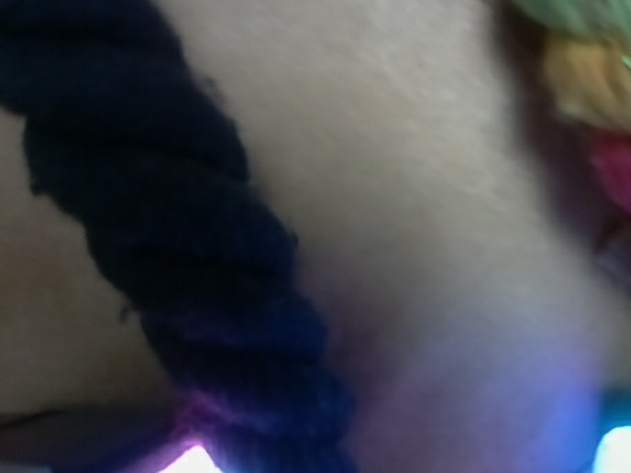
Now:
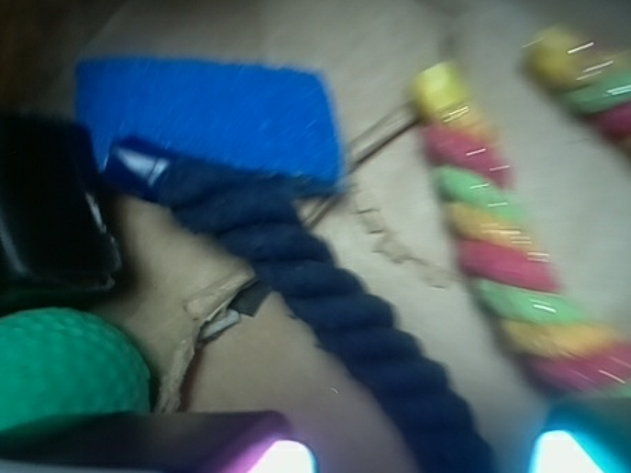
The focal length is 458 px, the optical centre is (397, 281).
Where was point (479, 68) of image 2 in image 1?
out of view
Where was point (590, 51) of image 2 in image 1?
out of view
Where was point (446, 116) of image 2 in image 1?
out of view
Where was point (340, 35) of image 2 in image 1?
out of view
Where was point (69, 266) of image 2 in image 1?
out of view
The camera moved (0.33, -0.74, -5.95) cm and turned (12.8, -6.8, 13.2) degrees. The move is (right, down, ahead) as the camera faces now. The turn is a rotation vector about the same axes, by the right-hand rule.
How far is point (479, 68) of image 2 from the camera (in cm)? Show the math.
Same point in image 1: out of view, so can't triangulate
Estimated depth ≈ 12.3 cm
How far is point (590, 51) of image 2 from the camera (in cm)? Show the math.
Same point in image 1: out of view, so can't triangulate
Estimated depth ≈ 11.4 cm
